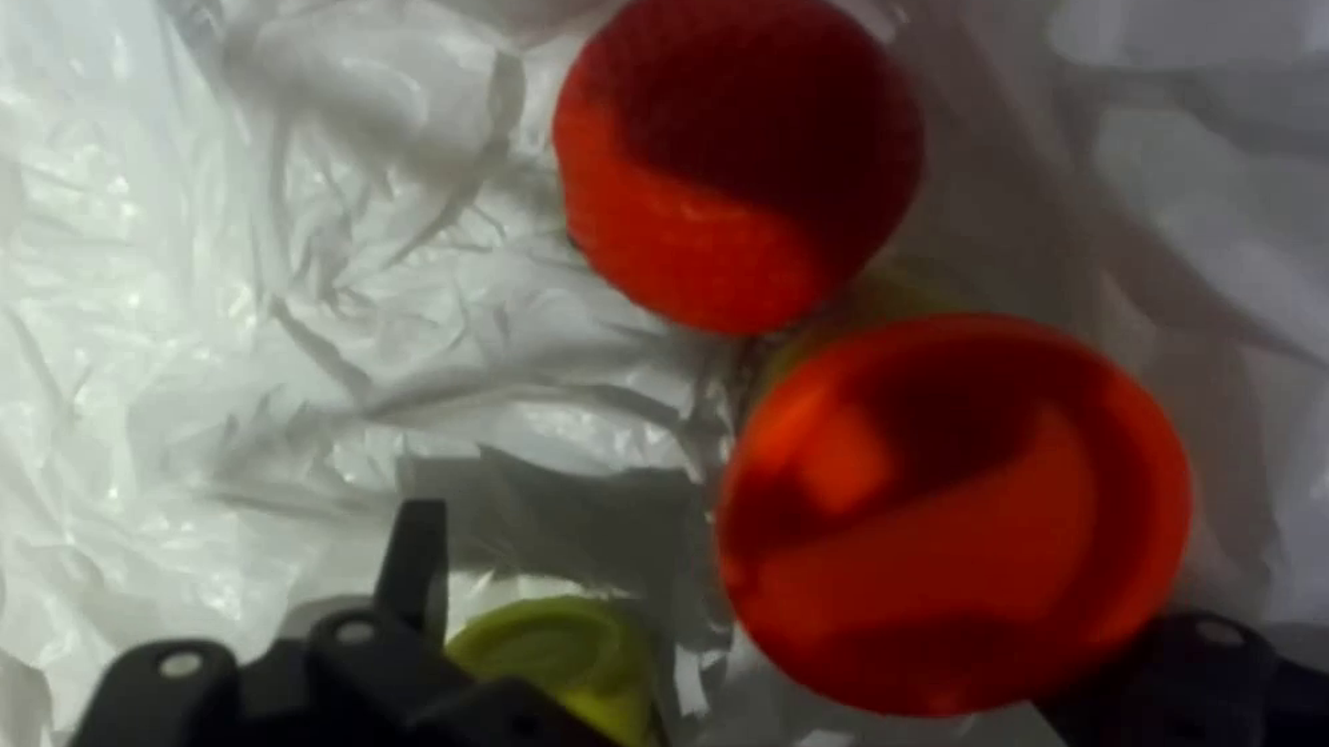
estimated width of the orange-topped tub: 52 mm
